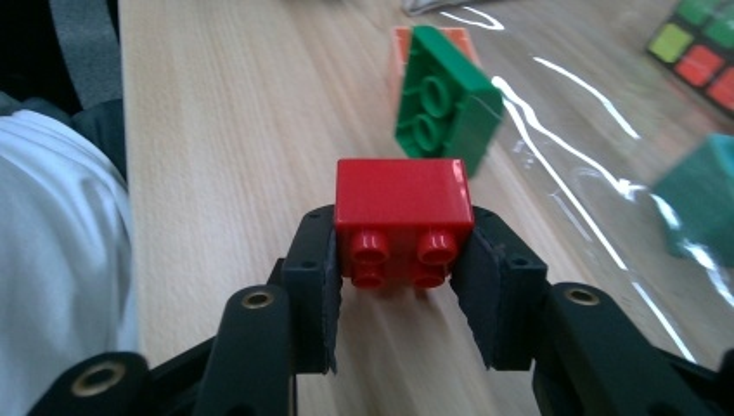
From the image, the width of the red brick at 402,217 is estimated at 2.9 cm.
The distance of the green brick at 444,97 from the red brick at 402,217 is about 5.1 cm.
Comparing how far the red brick at 402,217 and the green brick at 444,97 are from the camera, the farther is the green brick.
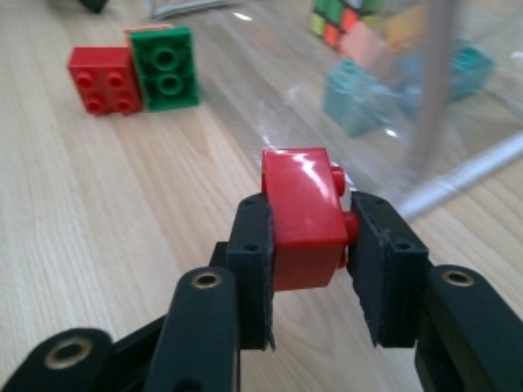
From the image, the width of the green brick at 165,67 is estimated at 3.0 cm.
The distance of the green brick at 165,67 from the red brick at 103,79 is about 3.4 cm.
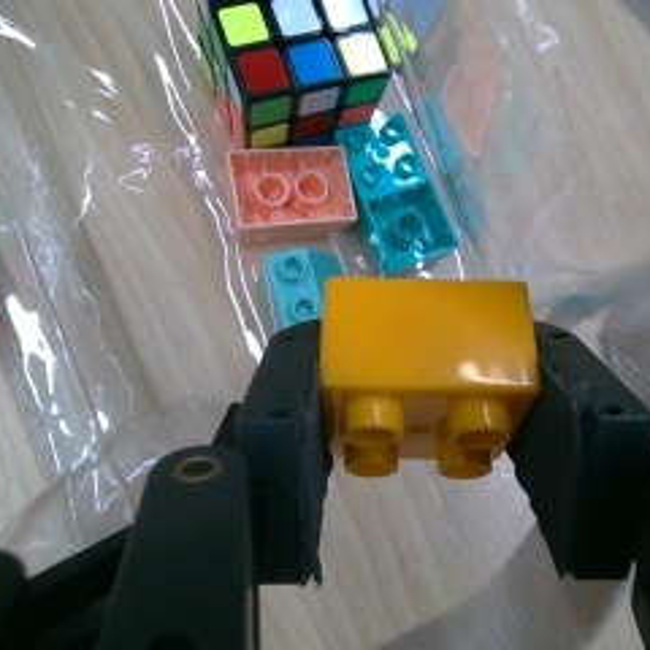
From the image, the width of the salmon brick at 291,193 is estimated at 4.6 cm.
The distance of the yellow brick at 426,356 from the salmon brick at 291,193 is about 16.0 cm.
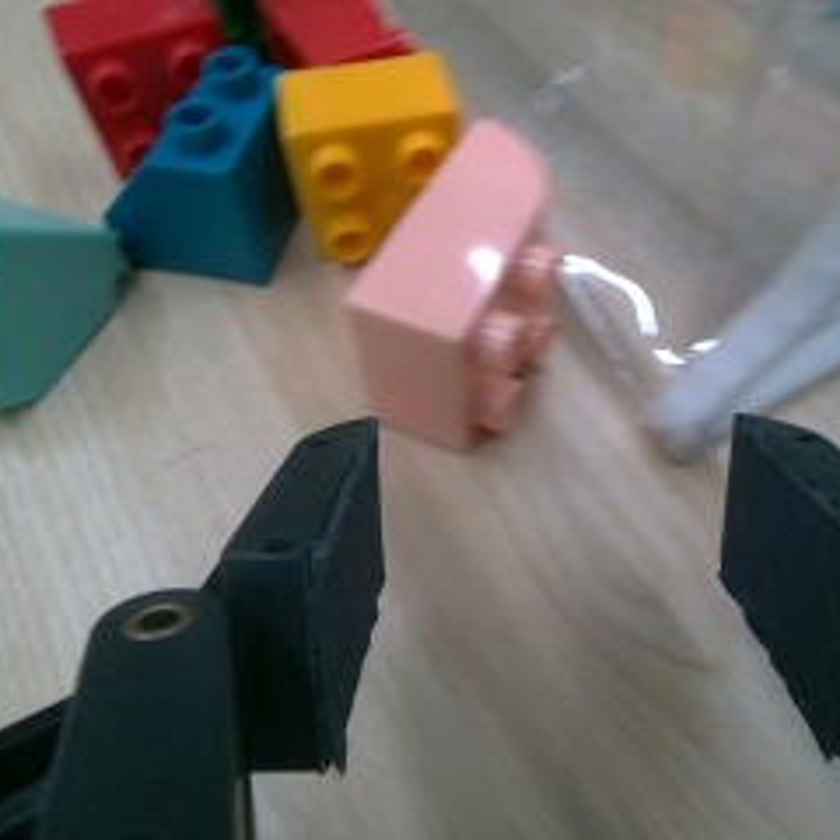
From the image, the width of the blue brick at 211,173 is estimated at 2.9 cm.
The distance of the pink brick at 453,306 from the red bricks at 127,82 is about 9.5 cm.
